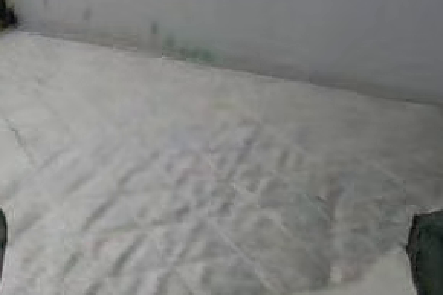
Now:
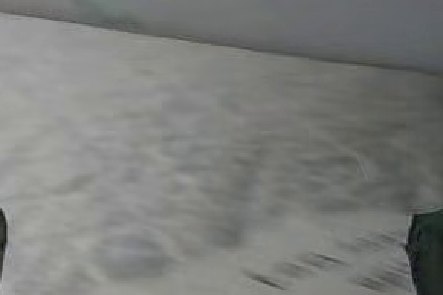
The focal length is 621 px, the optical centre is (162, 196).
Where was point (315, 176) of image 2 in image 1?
[387, 215]
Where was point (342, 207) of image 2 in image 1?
hidden
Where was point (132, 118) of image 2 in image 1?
[216, 153]
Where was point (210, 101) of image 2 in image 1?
[284, 138]
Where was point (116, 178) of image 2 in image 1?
[210, 211]
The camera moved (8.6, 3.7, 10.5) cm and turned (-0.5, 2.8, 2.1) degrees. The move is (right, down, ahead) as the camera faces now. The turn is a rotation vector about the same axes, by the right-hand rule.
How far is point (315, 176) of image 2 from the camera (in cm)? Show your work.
In image 1: (387, 215)
Lens distortion: small
Without the rotation = (387, 215) rotated by (0.5, -2.8, -2.1) degrees = (354, 202)
Shift in x = 354 − 315 = 39 px
Pixels from centre = 354 − 162 = 192 px
Depth = (focal length × move right − pixels from centre × move ahead) ÷ shift = (621 × 8.6 − 192 × 10.5) ÷ 39 = (5340.6 − 2016) ÷ 39 = 3324.6 ÷ 39 = 85.2 cm
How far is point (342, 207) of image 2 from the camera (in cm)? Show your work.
In image 1: hidden, so can't triangulate
Depth by eye ≈ 79.7 cm
